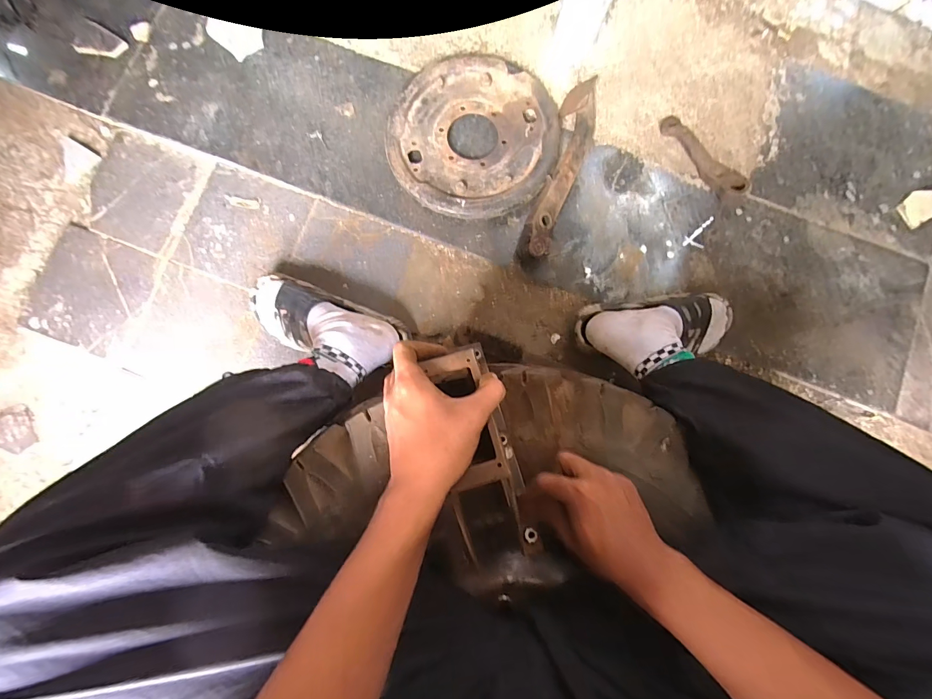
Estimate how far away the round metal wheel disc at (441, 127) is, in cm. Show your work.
Edge pixels: (385, 139), (560, 139)
True span ≈ 29.9 cm
Span in pixels = 560 − 385 = 175 px
Focal length ≈ 390 px
Depth = focal length × true span / span in pixels = 390 × 29.9 / 175 = 66.6 cm
